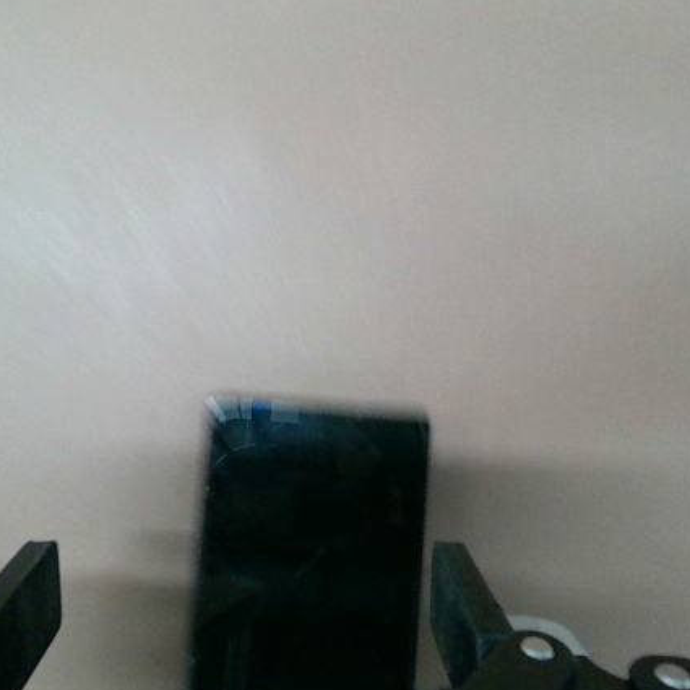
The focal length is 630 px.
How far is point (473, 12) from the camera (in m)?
0.213
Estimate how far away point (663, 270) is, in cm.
20.9
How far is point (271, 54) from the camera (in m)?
0.211
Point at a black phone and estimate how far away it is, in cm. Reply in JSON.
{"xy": [307, 586], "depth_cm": 16.4}
